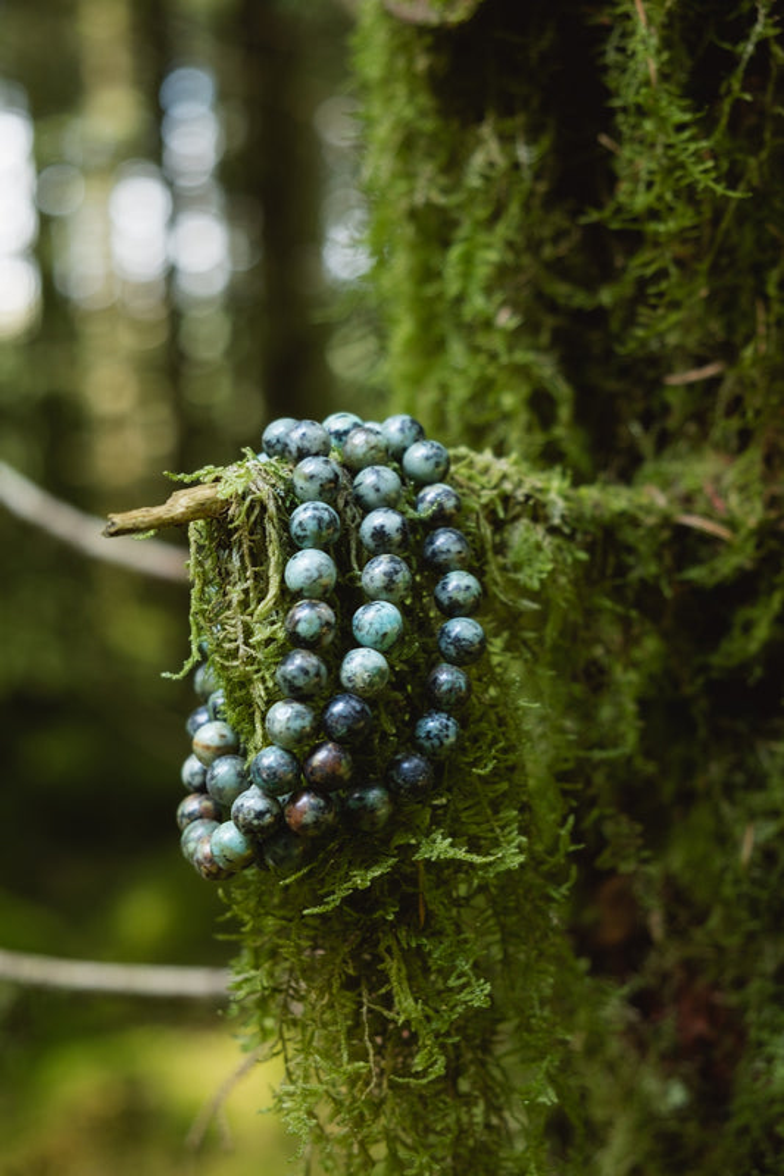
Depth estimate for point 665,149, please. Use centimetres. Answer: about 22.9 cm
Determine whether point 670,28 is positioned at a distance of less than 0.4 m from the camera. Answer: yes
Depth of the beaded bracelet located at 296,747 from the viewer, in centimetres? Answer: about 17.8 cm
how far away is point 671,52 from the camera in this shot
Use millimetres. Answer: about 227 mm
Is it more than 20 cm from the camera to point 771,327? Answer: yes
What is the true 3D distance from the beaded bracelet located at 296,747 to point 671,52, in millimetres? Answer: about 152 mm
